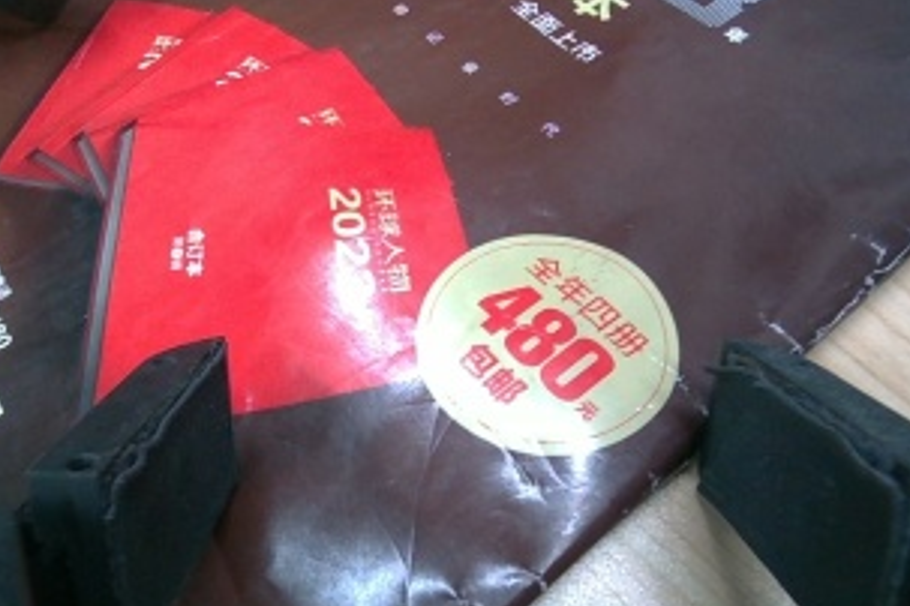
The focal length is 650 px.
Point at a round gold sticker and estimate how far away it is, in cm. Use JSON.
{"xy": [545, 331], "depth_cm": 10.1}
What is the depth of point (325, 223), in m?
0.112
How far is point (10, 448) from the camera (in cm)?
9.5
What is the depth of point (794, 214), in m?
0.120
